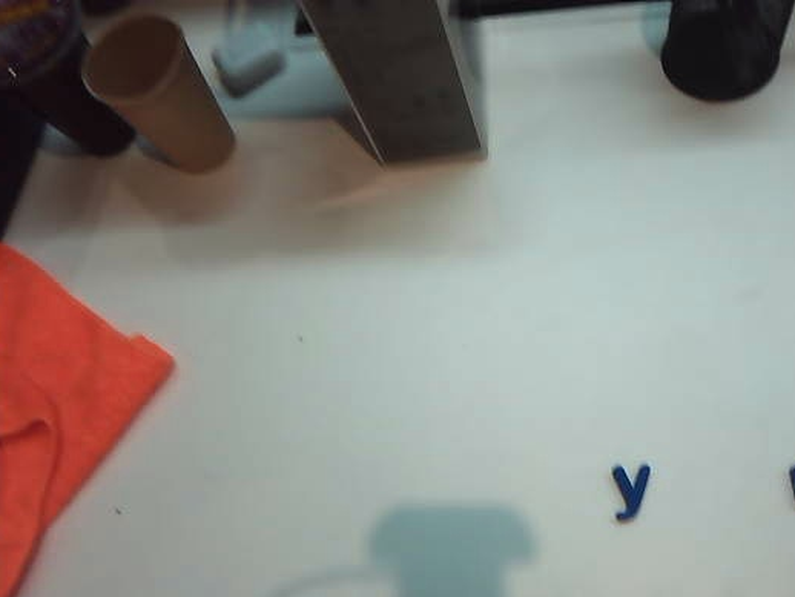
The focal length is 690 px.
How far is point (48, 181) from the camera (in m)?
0.576
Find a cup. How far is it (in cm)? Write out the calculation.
Pixel: (141, 69)
Edge pixels: (135, 128), (194, 61)
Size in pixels = sqrt((194 - 135)**2 + (128 - 61)**2) = 89 px
Real size ~ 6.2 cm
Distance = focal length * real size / size in pixels = 690 * 6.2 / 89 = 48.1 cm
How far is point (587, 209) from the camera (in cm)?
49.2
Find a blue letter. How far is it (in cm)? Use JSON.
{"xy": [633, 494], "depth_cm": 41.3}
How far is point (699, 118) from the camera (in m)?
0.505
